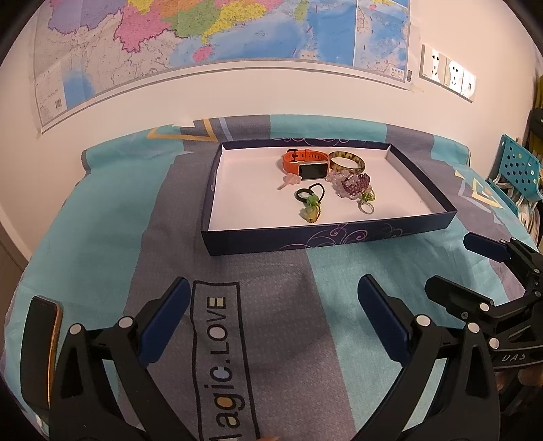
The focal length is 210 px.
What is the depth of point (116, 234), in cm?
19.5
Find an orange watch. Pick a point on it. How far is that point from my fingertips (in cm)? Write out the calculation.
Where the fingertips would meet: at (273, 273), depth ≈ 13.1 cm
Orange watch: at (310, 164), depth ≈ 25.5 cm
Forward = object depth − fingertip depth = 25.5 − 13.1 = 12.4 cm
Right of the fingertips ≈ 4.6 cm
Down from the fingertips ≈ -10.3 cm
Total distance = √(forward² + right² + down²) = √(12.4² + 4.6² + (-10.3)²) = 16.8 cm
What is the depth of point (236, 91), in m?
0.32
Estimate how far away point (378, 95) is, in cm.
34.1
